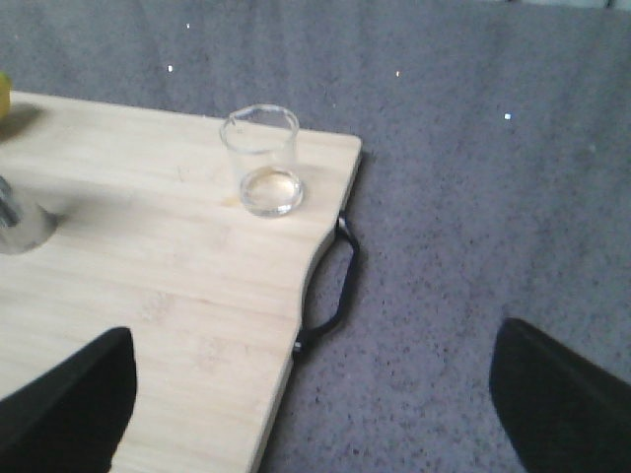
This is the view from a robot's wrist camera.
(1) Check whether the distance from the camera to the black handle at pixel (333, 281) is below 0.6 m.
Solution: Yes
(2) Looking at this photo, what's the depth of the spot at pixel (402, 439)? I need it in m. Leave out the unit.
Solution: 0.242
